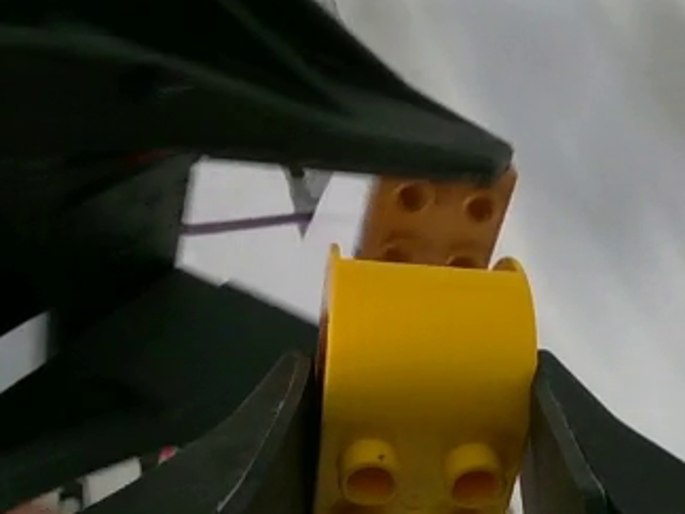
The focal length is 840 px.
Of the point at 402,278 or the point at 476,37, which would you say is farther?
the point at 476,37

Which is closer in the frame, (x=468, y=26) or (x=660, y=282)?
(x=660, y=282)

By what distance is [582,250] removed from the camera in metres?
0.306

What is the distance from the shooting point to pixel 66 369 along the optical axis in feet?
0.655

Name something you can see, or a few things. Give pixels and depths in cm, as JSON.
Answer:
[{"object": "brown lego", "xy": [438, 216], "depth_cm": 18.2}, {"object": "yellow lego", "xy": [421, 415], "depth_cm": 12.5}]

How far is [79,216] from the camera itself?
0.194m

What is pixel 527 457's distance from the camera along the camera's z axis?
0.133 meters

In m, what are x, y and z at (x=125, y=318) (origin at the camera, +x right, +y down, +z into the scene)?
(-0.055, 0.016, 0.220)

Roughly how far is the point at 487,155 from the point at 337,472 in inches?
2.98

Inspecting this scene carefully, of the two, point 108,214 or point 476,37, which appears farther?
point 476,37

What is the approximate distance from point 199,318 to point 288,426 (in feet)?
0.390

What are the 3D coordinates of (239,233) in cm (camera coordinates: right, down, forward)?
(-8.7, -2.0, 73.6)

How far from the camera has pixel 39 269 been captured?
0.628 ft

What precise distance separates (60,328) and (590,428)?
0.468 feet

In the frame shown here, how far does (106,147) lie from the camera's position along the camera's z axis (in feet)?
0.482

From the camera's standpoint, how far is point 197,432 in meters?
0.193

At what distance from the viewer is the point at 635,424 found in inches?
11.13

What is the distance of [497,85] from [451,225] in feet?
0.618
